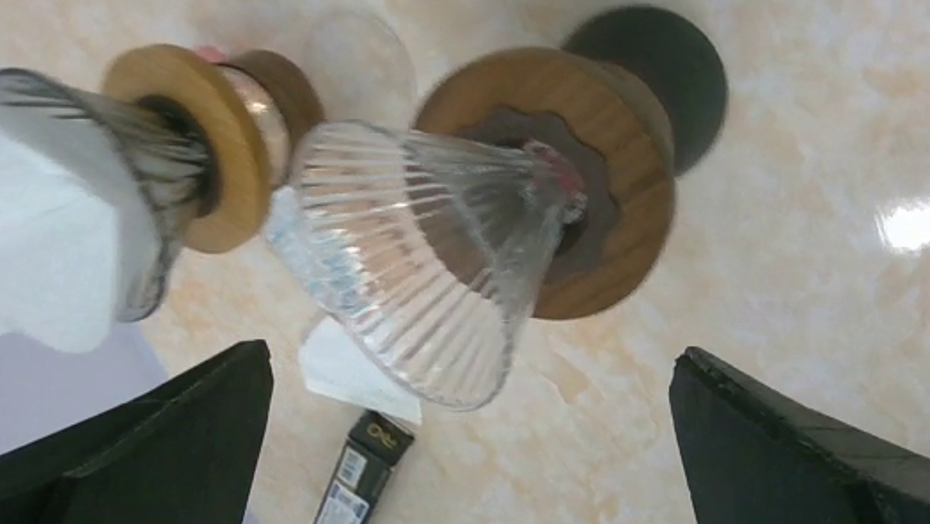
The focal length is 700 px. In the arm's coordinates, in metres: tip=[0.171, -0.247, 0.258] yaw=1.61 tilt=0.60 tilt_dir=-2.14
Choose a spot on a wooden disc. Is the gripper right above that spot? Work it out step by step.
Wooden disc: at (572, 87)
Spot straight below the gripper: (623, 194)
Error right in the image: about -0.020 m
Error up in the image: about 0.033 m
Image right, in the arm's axes = (cos(yaw), sin(yaw)) = (cos(1.61), sin(1.61)) = (-0.039, 0.999)
Image up, in the arm's axes = (-sin(yaw), cos(yaw)) = (-0.999, -0.039)
Move = error right * image right + error up * image up = -0.020 * (-0.039, 0.999) + 0.033 * (-0.999, -0.039) = (-0.032, -0.021) m
Goal = tip + move = (0.171, -0.247) + (-0.032, -0.021) = (0.139, -0.268) m
Distance to move = sqrt((-0.032)^2 + (-0.021)^2) = 0.038 m
Lined up (within 0.02 m)? 0.038 >= 0.02, so no
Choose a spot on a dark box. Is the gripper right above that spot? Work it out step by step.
Dark box: at (378, 443)
Spot straight below the gripper: (623, 194)
Error right in the image: about -0.207 m
Error up in the image: about -0.304 m
Image right, in the arm's axes = (cos(yaw), sin(yaw)) = (cos(1.61), sin(1.61)) = (-0.039, 0.999)
Image up, in the arm's axes = (-sin(yaw), cos(yaw)) = (-0.999, -0.039)
Move = error right * image right + error up * image up = -0.207 * (-0.039, 0.999) + (-0.304) * (-0.999, -0.039) = (0.312, -0.195) m
Goal = tip + move = (0.171, -0.247) + (0.312, -0.195) = (0.483, -0.442) m
Distance to move = sqrt(0.312^2 + (-0.195)^2) = 0.368 m
Lined up (within 0.02 m)? 0.368 >= 0.02, so no
